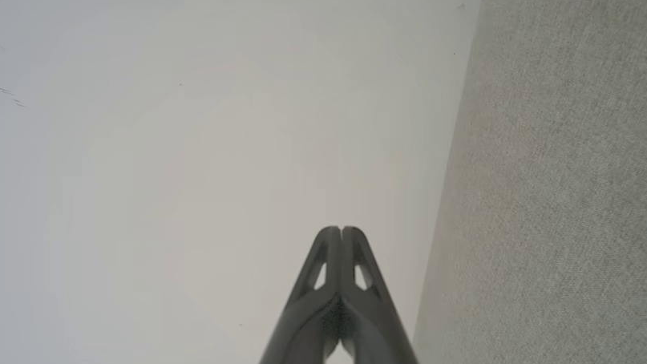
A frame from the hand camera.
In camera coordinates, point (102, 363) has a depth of 83 centimetres.
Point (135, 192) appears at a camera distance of 65 centimetres.
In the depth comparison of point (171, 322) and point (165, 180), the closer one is point (165, 180).
